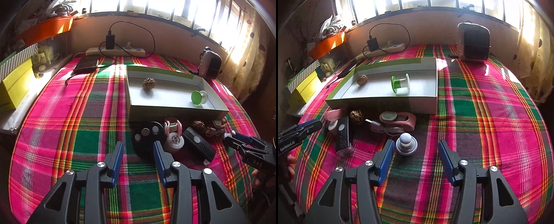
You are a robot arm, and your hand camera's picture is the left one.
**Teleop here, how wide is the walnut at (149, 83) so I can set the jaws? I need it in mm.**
~28 mm

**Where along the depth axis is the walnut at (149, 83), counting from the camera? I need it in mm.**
~217 mm

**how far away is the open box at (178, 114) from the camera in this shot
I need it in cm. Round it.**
~17 cm

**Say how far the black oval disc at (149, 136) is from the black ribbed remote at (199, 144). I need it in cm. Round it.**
~8 cm

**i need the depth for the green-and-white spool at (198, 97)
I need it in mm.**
~214 mm

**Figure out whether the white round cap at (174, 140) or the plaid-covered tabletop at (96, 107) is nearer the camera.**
the white round cap

